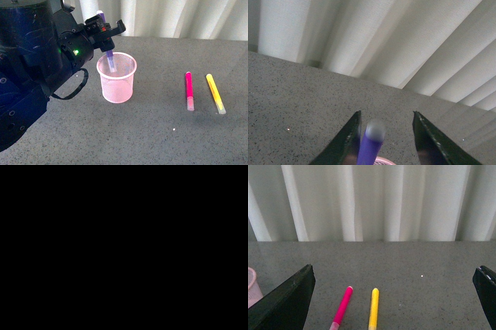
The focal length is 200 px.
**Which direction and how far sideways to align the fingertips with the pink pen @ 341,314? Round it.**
left 8cm

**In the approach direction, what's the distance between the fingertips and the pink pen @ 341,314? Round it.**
18cm

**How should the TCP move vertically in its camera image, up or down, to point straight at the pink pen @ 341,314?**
down

